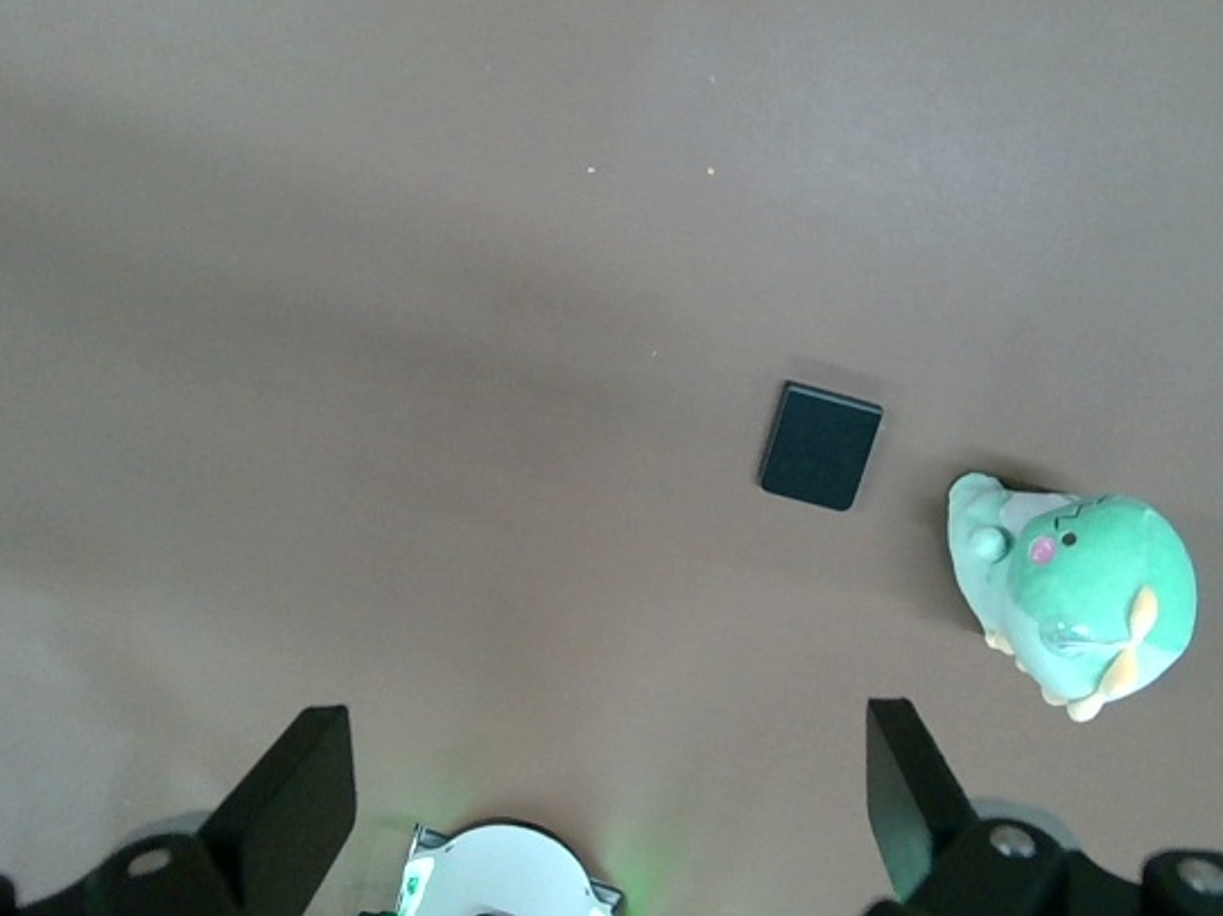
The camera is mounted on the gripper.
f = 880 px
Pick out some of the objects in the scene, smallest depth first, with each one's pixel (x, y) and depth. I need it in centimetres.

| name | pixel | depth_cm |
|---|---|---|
| green plush toy | [1093, 600] | 48.5 |
| black rectangular box | [819, 442] | 64.7 |

